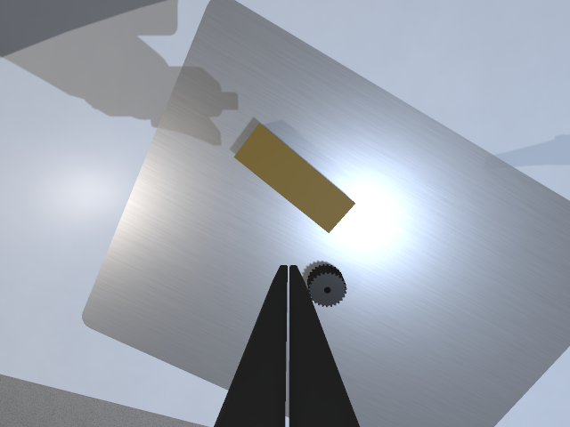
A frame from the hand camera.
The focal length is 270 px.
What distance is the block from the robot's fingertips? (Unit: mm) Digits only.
176
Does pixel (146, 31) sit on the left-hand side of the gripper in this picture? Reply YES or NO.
YES.
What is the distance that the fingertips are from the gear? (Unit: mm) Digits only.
206
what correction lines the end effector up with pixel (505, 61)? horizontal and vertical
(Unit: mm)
217 right / 133 up
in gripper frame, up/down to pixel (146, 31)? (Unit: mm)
162 up
